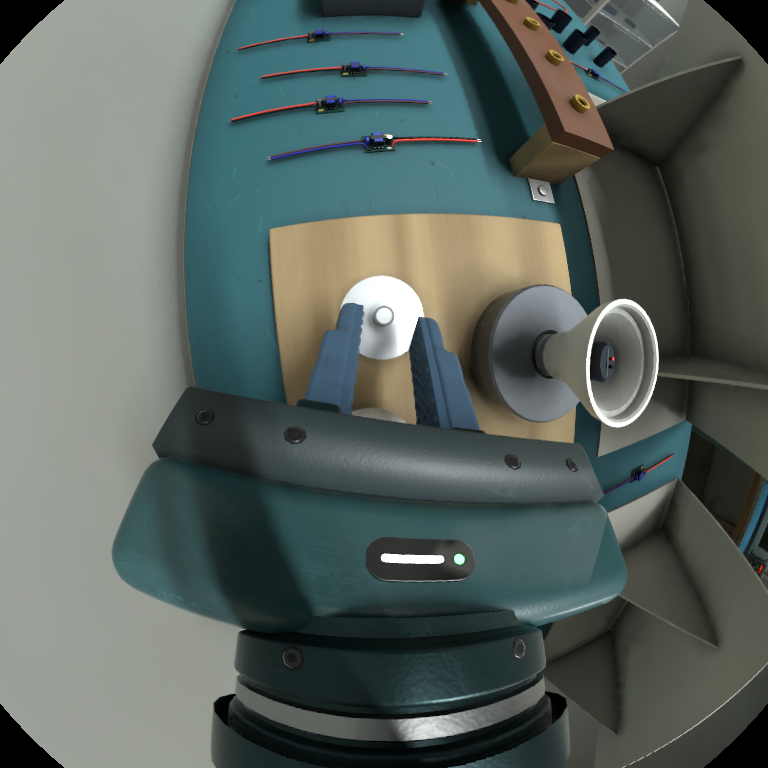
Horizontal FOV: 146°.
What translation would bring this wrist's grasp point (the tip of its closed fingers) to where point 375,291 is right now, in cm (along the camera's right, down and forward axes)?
(-0.7, -2.8, 3.0)

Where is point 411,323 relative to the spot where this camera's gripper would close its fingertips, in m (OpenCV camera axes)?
(0.016, -0.009, 0.035)

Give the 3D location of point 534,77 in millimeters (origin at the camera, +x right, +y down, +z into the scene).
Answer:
(107, -218, 114)

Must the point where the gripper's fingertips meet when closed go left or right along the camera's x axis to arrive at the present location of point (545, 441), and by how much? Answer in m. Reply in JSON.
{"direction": "right", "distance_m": 0.043}

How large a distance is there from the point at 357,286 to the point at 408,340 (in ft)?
0.15

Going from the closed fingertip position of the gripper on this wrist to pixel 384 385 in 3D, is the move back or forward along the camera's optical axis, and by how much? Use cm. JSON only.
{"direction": "forward", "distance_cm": 4.2}

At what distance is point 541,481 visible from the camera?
0.06 m

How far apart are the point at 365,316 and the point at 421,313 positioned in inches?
1.39

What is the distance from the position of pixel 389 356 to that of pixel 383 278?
0.05m

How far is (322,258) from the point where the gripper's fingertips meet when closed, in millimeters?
70

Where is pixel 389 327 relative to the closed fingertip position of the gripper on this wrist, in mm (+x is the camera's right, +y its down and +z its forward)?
(2, -6, 34)

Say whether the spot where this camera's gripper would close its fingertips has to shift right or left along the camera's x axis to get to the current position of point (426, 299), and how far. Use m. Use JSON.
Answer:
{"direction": "right", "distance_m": 0.026}

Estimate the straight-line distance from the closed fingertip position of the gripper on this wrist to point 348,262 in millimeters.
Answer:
61

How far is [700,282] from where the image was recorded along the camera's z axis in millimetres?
191

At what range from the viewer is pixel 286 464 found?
54 mm

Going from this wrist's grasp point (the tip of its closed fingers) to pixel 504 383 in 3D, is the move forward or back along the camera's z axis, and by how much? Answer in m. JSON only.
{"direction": "forward", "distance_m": 0.019}

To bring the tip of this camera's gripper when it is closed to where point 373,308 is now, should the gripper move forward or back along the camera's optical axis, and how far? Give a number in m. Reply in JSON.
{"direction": "forward", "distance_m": 0.032}

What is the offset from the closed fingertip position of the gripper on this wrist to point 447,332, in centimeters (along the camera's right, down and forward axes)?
(4.0, -0.5, 4.2)

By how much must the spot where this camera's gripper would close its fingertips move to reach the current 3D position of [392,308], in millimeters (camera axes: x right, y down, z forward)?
(4, -18, 33)

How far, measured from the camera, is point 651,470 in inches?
10.04
